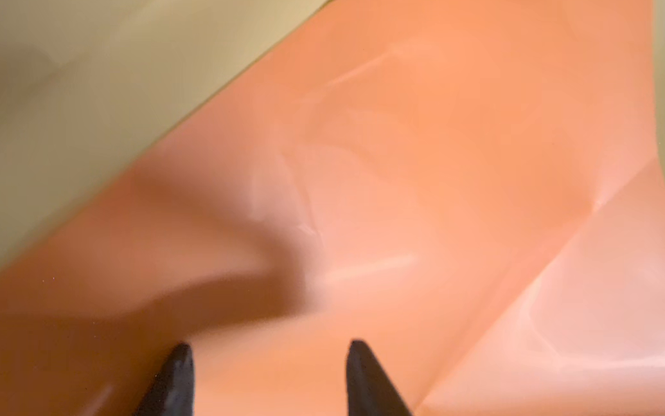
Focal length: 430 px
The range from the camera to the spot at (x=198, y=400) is 9.8 centimeters.
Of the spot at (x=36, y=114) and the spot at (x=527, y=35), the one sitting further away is the spot at (x=527, y=35).
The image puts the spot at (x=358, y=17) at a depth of 8.8 centimeters.
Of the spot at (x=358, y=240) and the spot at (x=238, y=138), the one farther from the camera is the spot at (x=358, y=240).
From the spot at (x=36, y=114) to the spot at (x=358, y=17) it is 6.4 centimeters.
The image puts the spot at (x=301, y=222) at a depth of 9.9 centimeters.
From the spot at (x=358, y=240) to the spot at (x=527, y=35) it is 6.5 centimeters.
